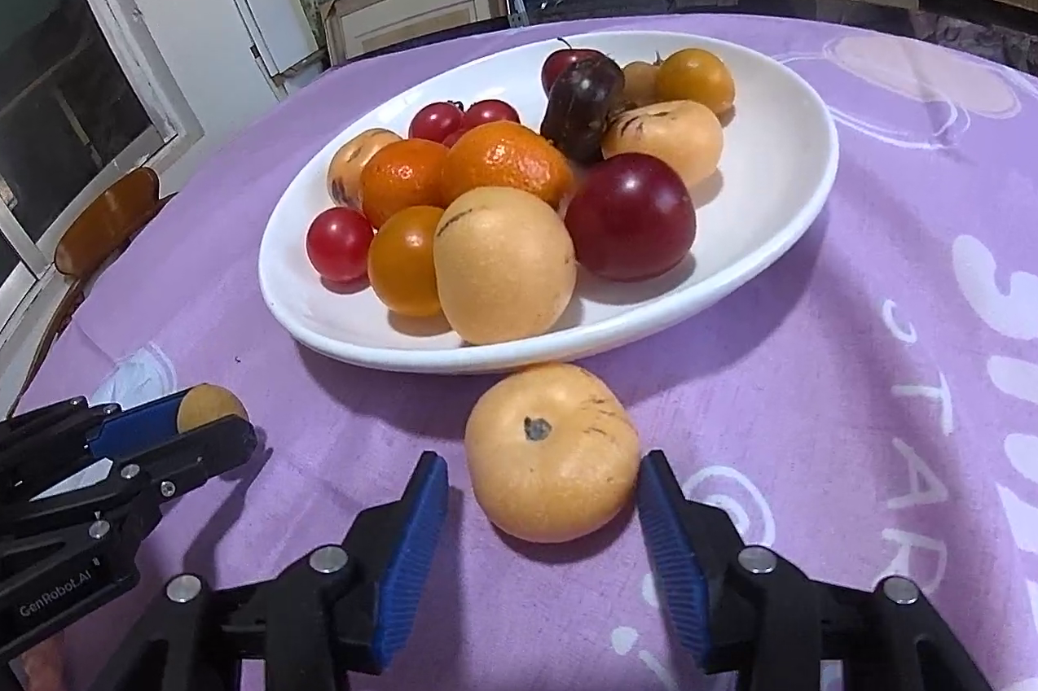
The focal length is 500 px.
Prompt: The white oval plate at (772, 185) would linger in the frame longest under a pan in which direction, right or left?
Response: Right.

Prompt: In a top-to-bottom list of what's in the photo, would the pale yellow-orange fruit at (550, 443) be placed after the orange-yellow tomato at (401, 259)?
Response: Yes.

